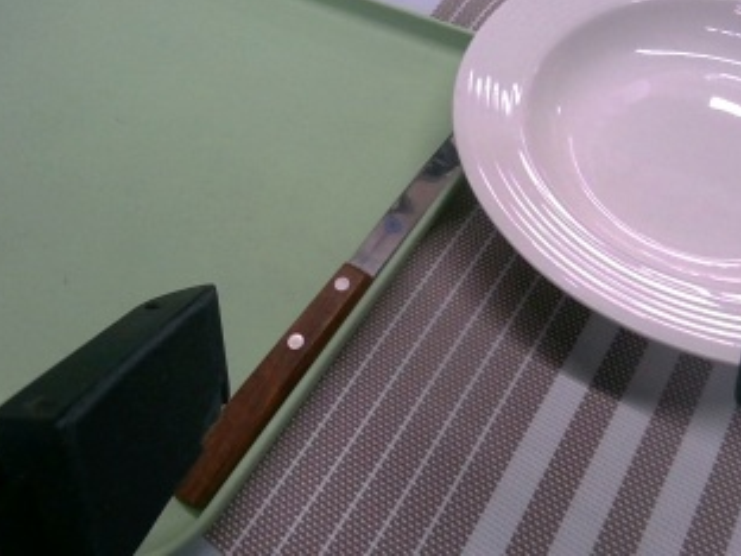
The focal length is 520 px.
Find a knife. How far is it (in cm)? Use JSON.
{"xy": [260, 397], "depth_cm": 18.1}
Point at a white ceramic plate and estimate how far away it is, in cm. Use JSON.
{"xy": [697, 124], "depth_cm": 22.8}
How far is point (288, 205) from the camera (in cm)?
23.3
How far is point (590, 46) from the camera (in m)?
0.239
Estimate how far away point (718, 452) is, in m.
0.172
